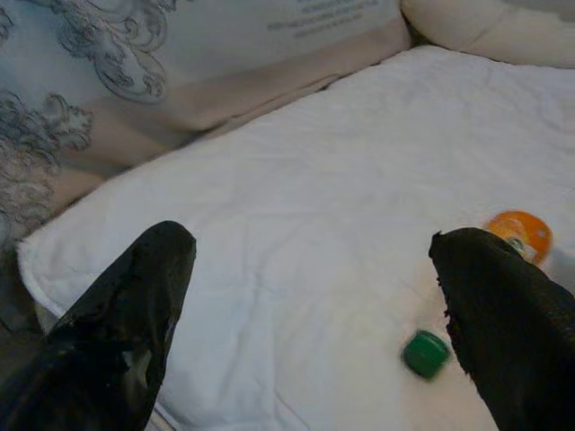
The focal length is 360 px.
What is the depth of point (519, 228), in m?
0.322
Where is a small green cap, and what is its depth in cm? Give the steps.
Location: (426, 355)
Endpoints: (412, 372), (438, 337)
Span in pixels = sqrt((438 - 412)^2 + (372 - 337)^2) = 44 px
Physical span: about 3.4 cm
Distance from the camera = focal length * physical span / span in pixels = 360 * 3.4 / 44 = 27.8 cm
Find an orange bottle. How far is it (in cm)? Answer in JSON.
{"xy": [519, 233], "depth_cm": 31.9}
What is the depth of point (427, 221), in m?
0.402
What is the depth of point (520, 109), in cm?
66.2
